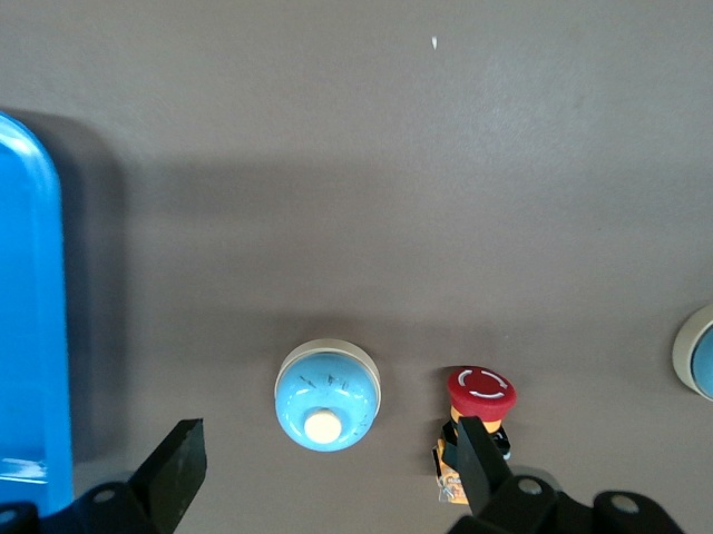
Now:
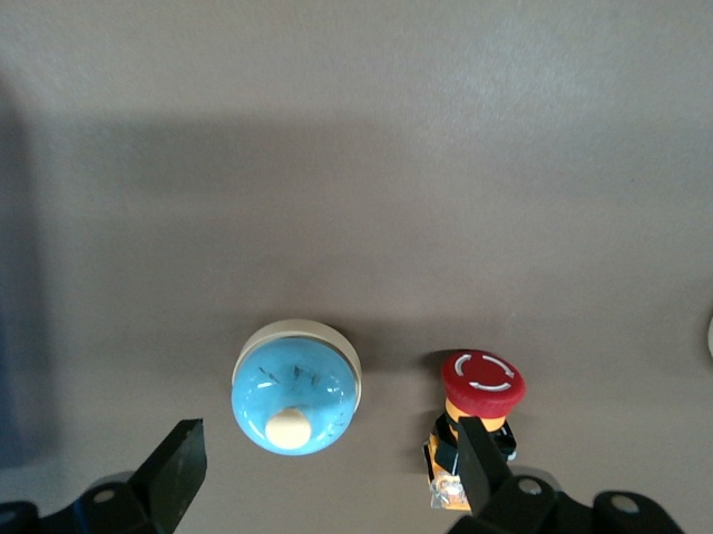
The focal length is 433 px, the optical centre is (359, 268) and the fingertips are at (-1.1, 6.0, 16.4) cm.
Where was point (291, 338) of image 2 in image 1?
[325, 353]
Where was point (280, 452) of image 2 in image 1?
[313, 448]
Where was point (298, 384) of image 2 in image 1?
[331, 390]
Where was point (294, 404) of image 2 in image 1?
[328, 406]
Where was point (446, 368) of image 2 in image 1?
[450, 380]
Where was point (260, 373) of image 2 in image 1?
[300, 380]
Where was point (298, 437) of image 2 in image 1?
[330, 434]
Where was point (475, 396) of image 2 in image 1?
[474, 402]
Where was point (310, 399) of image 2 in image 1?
[340, 403]
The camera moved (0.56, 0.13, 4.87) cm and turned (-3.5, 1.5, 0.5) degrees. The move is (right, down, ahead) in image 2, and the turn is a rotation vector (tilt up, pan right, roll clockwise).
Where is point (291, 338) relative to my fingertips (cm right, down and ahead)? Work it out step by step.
Same point in image 1: (325, 353)
Lens distortion: small
Corrected for the turn = (325, 353) rotated by (3.5, -1.5, -0.5) degrees = (315, 326)
Shift in x = 315 - 291 = 24 px
Pixels from centre = 315 - 359 = -44 px
Depth = (focal length · move right - pixels from centre · move ahead) / shift = (433 · 0.56 - (-44) · 4.87) / 24 = (242.48 - (-214.28)) / 24 = 456.76 / 24 = 19.0 cm
Right of the camera = (x - centre x) · depth / focal length = (291 - 359) · 19.0 / 433 = -3.0 cm
Down from the camera = (y - centre y) · depth / focal length = (338 - 268) · 19.0 / 433 = 3.1 cm
From the fingertips = (right, down, depth) - fingertips = (-3.0, 3.1, 19.0) - (-1.1, 6.0, 16.4) = (-1.9, -2.9, 2.6) cm
Between the fingers? no
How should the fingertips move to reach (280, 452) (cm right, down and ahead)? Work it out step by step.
Same point in image 1: (313, 448)
Lens distortion: small
Corrected for the turn = (313, 448) rotated by (3.5, -1.5, -0.5) degrees = (304, 419)
Shift in y = 419 - 452 = -33 px
Pixels from centre = 419 - 268 = 151 px
Depth = (focal length · move down - pixels from centre · move ahead) / shift = (433 · 0.13 - 151 · 4.87) / (-33) = (56.29 - 735.37) / (-33) = -679.08 / (-33) = 20.6 cm
Right of the camera = (x - centre x) · depth / focal length = (280 - 359) · 20.6 / 433 = -3.8 cm
Down from the camera = (y - centre y) · depth / focal length = (452 - 268) · 20.6 / 433 = 8.8 cm
From the fingertips = (right, down, depth) - fingertips = (-3.8, 8.8, 20.6) - (-1.1, 6.0, 16.4) = (-2.7, 2.8, 4.2) cm
Between the fingers? no
